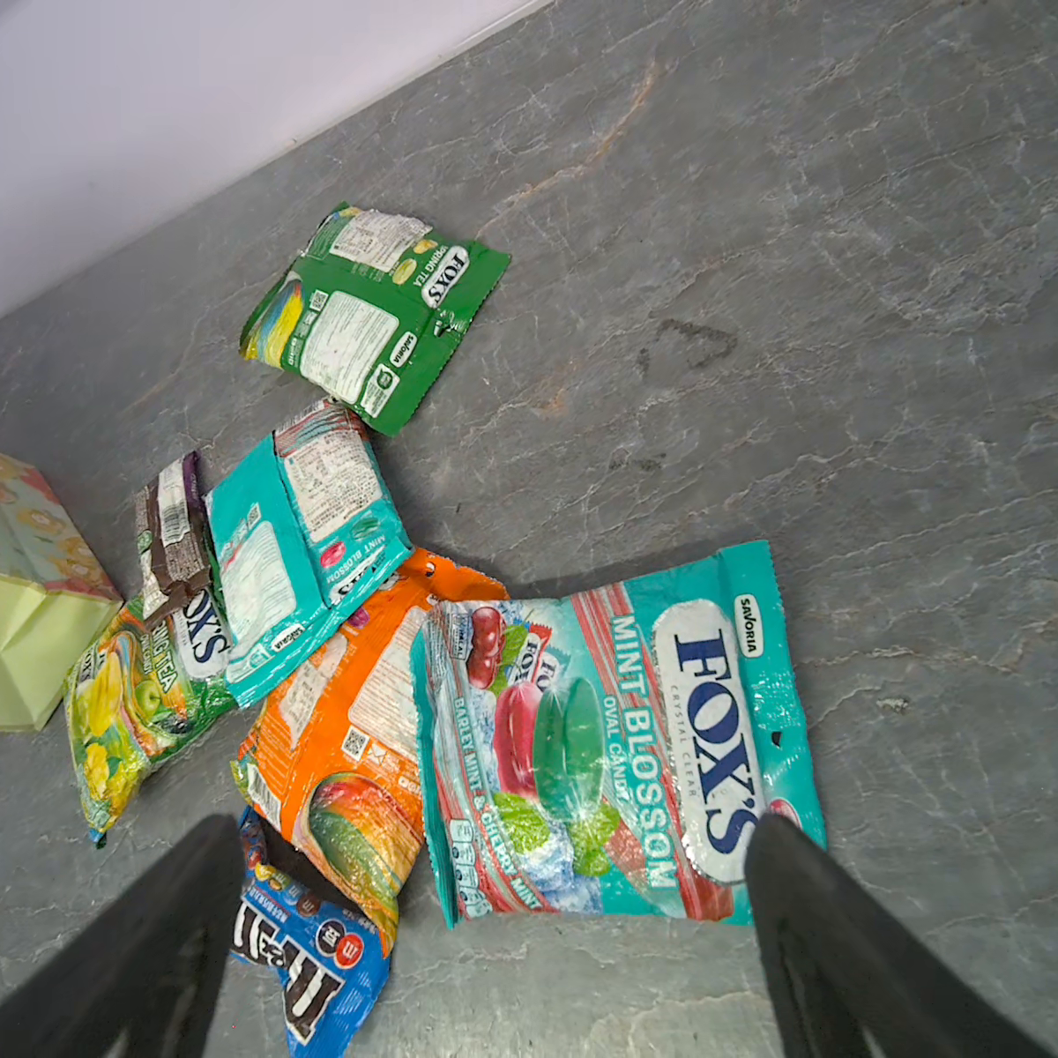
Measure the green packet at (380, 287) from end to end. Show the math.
Physical span: about 12.3 cm
Edge pixels: (320, 385), (422, 221)
Span in the image = sqrt((422 - 320)^2 + (385 - 221)^2) = 193 px
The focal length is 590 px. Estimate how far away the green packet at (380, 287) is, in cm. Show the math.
Depth = focal length * physical span / span in the image = 590 * 12.3 / 193 = 37.6 cm
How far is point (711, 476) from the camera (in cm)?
28.8
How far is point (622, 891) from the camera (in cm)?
22.8
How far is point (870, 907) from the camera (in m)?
0.072
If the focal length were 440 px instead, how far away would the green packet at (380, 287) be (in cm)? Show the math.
Depth = focal length * physical span / span in the image = 440 * 12.3 / 193 = 28.0 cm
